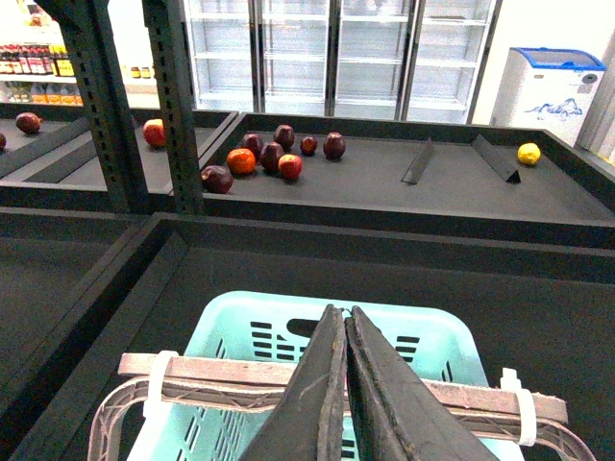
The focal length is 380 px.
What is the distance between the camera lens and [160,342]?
0.616m

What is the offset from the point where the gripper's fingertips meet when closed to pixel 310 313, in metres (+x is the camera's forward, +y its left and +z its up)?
(0.320, 0.005, -0.065)

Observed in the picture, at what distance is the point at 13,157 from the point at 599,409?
63.37 inches

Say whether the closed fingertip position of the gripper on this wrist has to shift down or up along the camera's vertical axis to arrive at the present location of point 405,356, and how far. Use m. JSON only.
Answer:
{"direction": "down", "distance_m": 0.116}

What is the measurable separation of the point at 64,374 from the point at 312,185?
793 mm

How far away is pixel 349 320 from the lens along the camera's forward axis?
0.089 m

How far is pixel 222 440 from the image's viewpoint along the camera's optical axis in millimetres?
420

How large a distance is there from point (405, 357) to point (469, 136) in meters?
1.283

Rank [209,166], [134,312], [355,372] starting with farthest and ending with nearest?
[209,166] → [134,312] → [355,372]

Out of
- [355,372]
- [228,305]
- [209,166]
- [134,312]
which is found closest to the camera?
[355,372]

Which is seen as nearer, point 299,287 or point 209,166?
point 299,287

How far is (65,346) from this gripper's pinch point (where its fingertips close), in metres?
0.579

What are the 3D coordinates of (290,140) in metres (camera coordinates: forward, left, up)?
(1.374, 0.060, 0.339)

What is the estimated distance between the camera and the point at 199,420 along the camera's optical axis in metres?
0.363

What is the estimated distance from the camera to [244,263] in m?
0.803

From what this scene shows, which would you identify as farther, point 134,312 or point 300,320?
point 134,312

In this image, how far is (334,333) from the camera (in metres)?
0.084

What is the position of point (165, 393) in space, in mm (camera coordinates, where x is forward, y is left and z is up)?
(219, 81, -91)

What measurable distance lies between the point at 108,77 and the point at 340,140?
2.540 feet

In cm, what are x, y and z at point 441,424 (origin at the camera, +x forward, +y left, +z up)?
(6.1, -2.2, -3.0)

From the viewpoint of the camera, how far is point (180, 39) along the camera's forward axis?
2.170 feet

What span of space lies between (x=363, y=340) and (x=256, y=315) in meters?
0.367

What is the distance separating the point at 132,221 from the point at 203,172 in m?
0.270

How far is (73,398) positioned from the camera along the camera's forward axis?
0.499 m

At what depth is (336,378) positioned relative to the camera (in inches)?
2.79

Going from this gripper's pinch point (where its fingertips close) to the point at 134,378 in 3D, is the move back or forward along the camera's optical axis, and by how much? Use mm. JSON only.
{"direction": "forward", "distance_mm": 118}

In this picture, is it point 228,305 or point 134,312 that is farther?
point 134,312
